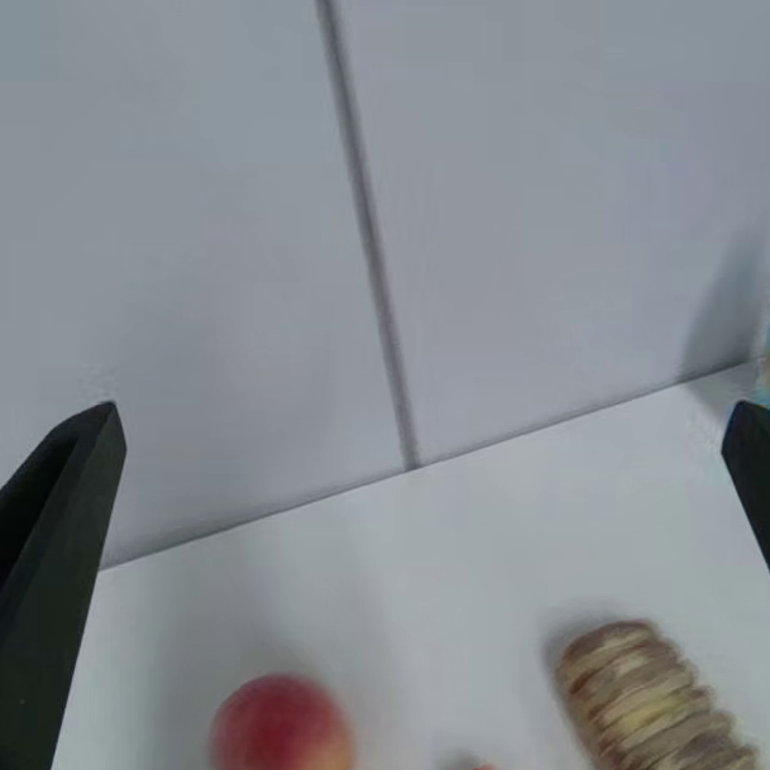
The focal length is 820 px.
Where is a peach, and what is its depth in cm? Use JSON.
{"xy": [280, 735], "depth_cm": 40.4}
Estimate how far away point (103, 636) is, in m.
0.538
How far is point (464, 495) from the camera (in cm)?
56.7
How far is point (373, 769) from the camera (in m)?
0.451
